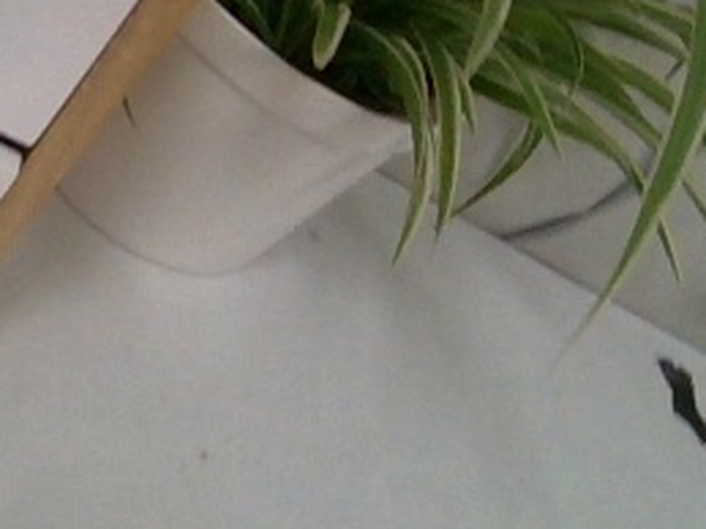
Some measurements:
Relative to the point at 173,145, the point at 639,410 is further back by 28.8 cm.
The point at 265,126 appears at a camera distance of 42.1 cm.
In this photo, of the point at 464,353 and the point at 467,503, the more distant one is the point at 464,353.
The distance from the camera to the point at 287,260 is 57.2 cm.
